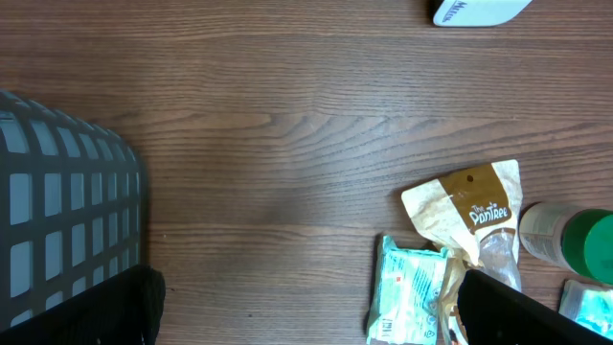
Would a gripper nudging the jar straight to the image's closest side edge push it left or right?
right
After exchanging the two side halves of this picture, would the left half contain the jar?
yes
